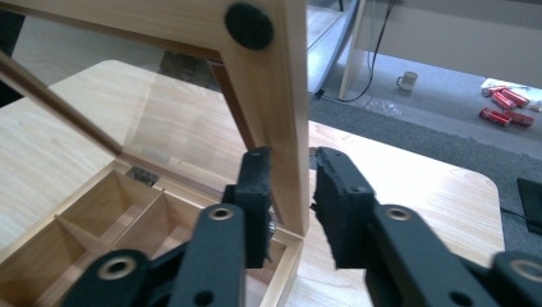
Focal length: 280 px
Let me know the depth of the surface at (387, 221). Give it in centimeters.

About 6.6 cm.

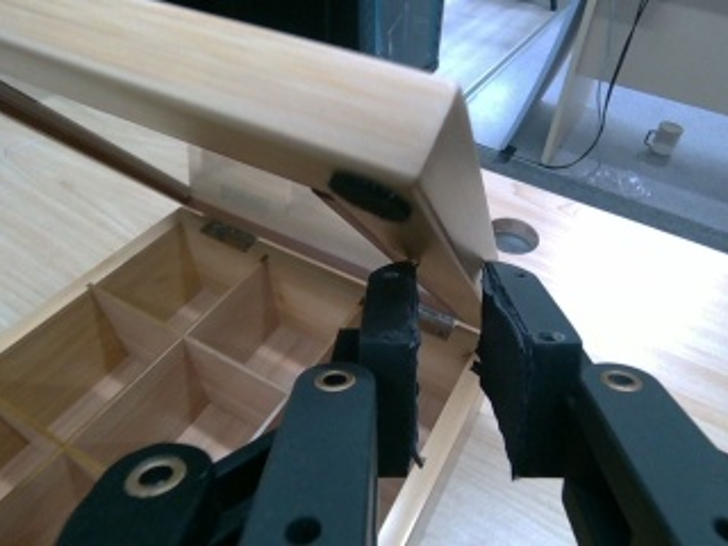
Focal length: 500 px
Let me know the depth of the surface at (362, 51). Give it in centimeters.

About 161.7 cm.

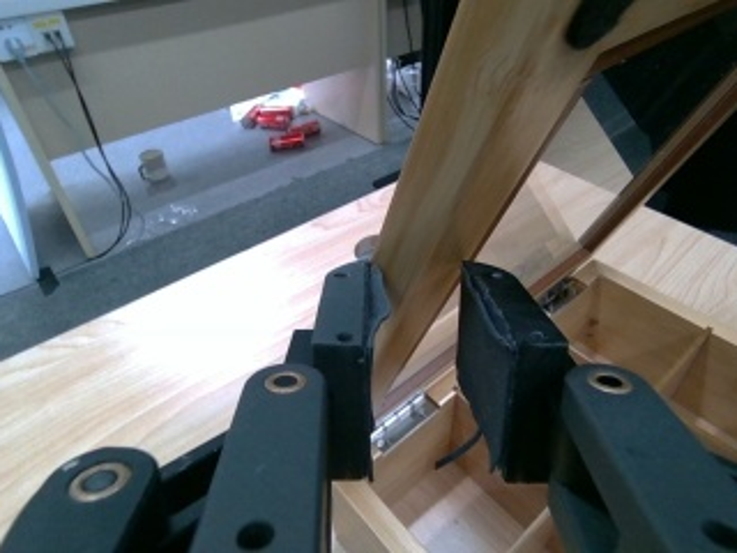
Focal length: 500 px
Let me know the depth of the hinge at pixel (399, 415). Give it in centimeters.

About 25.3 cm.

